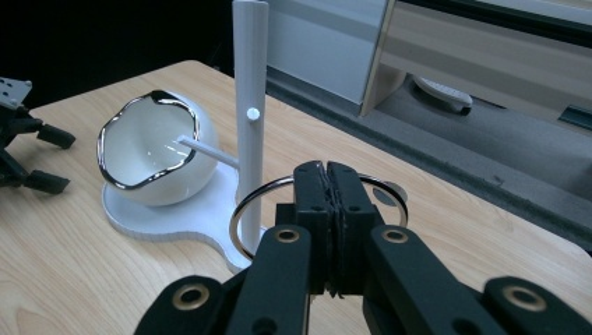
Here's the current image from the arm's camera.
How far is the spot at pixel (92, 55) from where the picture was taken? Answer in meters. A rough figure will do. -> Around 1.2 meters.
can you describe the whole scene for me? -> a dark gripper reaches over a light wood table toward a white stand with an upright post and a peg sticking out. a round white bowl-like object with a wavy silver rim sits tilted on the stand's base. part of another dark device shows at the left edge, and there's a grey recessed area behind the table.
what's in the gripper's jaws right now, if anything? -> a shiny metal ring
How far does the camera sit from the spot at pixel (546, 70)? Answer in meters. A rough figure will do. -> Around 1.1 meters.
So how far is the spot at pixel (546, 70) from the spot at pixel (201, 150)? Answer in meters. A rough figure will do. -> Around 1.4 meters.
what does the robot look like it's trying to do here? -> handling a metal ring near a white stand
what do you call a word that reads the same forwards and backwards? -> it's called a palindrome, like 'level'.
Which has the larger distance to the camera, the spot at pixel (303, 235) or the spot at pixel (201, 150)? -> The spot at pixel (201, 150).
